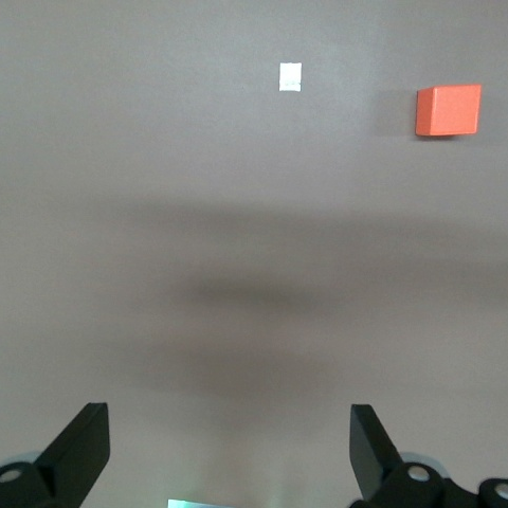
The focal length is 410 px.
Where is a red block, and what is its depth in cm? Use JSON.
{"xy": [447, 106], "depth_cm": 42.9}
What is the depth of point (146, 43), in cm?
45.7
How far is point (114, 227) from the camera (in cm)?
52.2
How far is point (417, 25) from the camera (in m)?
0.45
